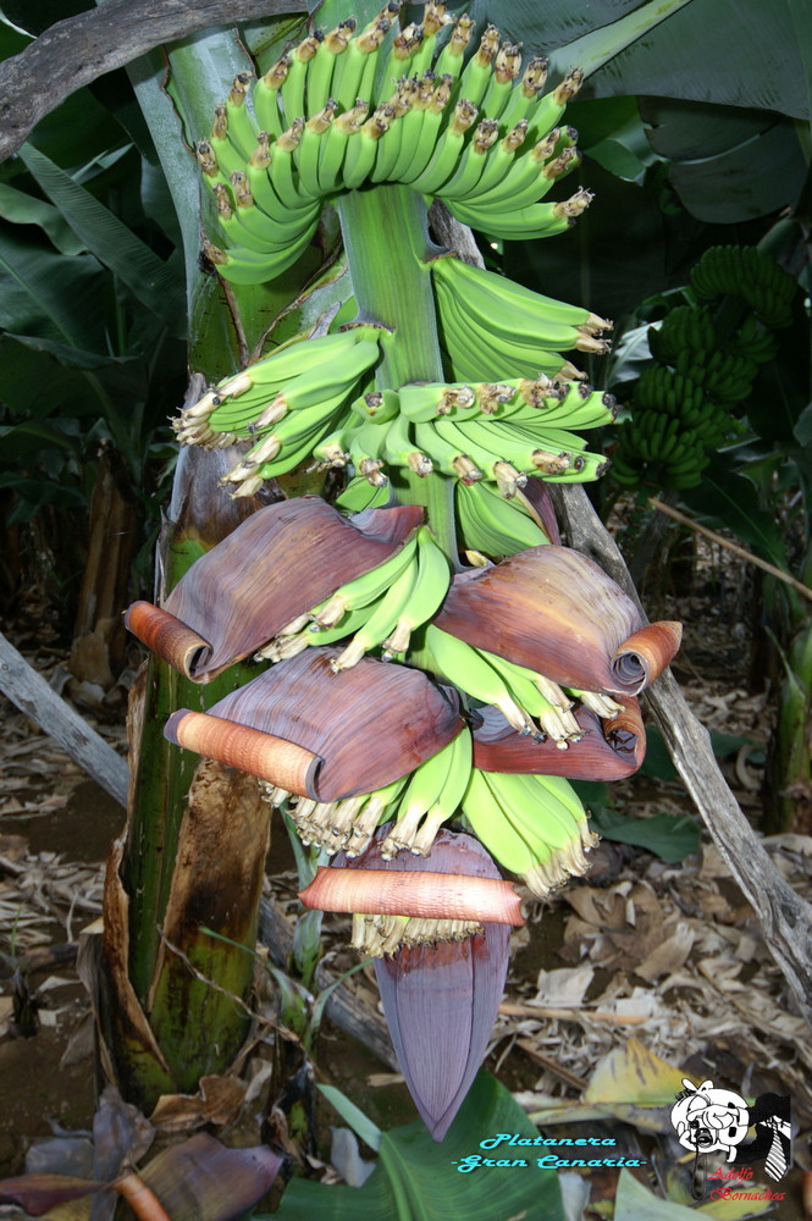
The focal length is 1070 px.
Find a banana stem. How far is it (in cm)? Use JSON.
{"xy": [403, 313], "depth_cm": 88.0}
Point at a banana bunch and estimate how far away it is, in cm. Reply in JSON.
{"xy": [473, 432], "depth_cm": 90.3}
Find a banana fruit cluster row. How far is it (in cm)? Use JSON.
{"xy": [419, 414], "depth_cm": 86.1}
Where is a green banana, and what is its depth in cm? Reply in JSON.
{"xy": [523, 217], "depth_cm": 94.3}
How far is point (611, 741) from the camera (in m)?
0.863
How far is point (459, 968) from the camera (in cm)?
90.3
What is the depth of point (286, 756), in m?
0.751
